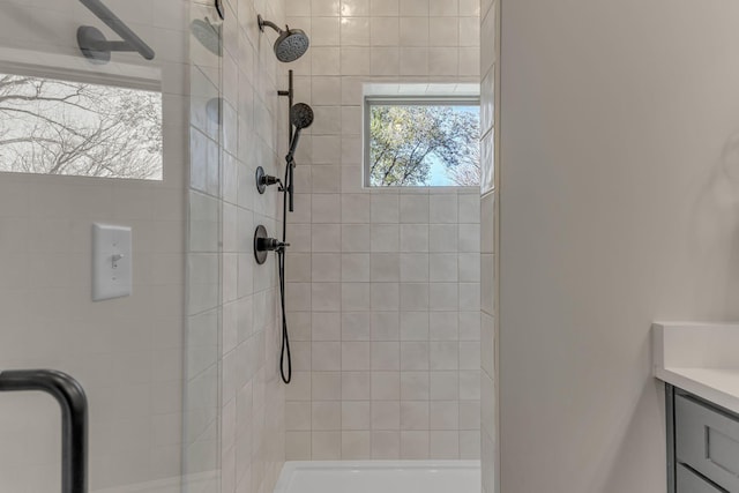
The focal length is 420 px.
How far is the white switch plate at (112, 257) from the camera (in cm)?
75.6
